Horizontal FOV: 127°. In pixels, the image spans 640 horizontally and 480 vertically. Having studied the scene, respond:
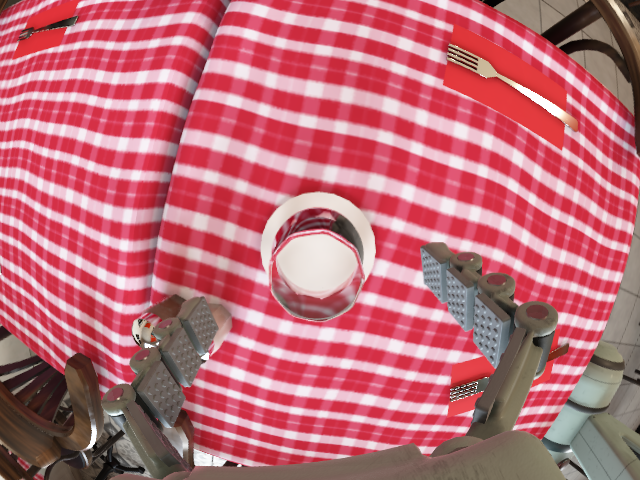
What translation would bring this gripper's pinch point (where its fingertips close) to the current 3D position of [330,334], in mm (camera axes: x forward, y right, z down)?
(124, 14, 66)

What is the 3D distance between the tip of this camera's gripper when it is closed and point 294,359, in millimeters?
162

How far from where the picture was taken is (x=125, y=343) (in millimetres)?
274

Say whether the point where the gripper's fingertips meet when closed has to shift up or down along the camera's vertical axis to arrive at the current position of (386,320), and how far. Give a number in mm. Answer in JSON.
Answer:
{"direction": "down", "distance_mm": 52}

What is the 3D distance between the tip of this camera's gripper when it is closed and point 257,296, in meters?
0.14

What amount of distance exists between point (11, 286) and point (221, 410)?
408 mm

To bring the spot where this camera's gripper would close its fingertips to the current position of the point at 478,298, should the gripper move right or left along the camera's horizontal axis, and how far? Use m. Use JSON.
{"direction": "right", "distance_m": 0.058}

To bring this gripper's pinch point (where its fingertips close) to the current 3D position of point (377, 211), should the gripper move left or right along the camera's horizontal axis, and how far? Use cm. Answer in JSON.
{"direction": "right", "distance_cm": 5.5}

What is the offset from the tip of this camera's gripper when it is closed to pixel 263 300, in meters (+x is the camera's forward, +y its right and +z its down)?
(0.120, -0.051, 0.031)

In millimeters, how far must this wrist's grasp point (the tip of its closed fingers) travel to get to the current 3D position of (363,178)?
138

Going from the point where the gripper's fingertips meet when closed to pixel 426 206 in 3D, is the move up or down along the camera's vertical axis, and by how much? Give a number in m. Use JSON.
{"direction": "up", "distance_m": 0.058}

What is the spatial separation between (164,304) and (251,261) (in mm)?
94

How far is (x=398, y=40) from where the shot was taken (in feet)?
0.76

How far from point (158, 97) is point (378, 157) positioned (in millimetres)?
228

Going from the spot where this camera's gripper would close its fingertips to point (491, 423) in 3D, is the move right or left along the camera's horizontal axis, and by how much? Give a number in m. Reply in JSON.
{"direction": "right", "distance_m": 0.043}

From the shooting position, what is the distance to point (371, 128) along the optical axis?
0.800 ft

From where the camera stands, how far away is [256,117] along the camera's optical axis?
9.56 inches

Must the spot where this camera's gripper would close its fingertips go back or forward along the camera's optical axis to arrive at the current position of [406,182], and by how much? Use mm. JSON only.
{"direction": "forward", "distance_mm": 103}

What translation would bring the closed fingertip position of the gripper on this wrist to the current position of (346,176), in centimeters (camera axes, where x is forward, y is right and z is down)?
(10.3, 2.7, -8.3)

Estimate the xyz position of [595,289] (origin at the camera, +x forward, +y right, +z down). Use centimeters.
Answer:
(26.6, 38.2, 6.9)
